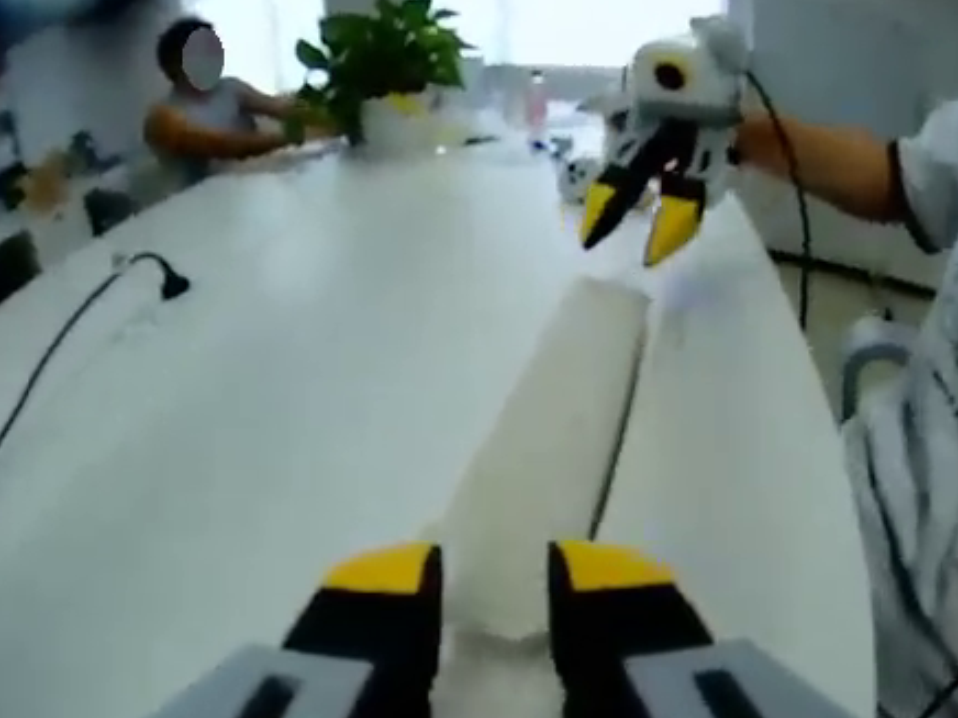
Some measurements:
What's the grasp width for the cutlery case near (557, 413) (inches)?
2.3 in
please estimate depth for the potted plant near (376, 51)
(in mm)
797 mm
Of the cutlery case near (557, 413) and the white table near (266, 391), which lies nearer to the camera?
the cutlery case
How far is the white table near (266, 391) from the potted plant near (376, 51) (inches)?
32.6 in
